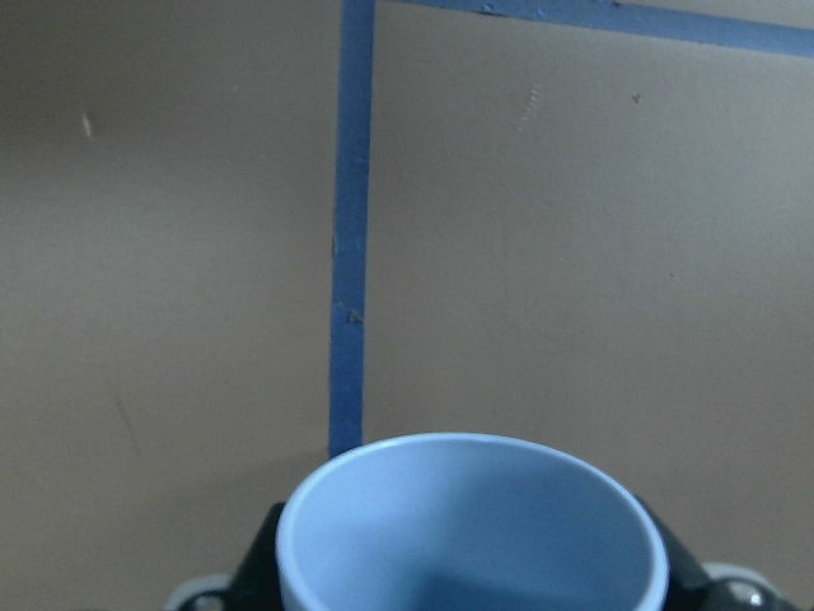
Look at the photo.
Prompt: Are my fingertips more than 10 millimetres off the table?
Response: Yes

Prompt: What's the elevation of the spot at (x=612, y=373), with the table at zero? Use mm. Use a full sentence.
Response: The spot at (x=612, y=373) is 0 millimetres above the table.

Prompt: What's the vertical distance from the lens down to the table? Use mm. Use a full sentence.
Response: The camera is 179 millimetres above the table.

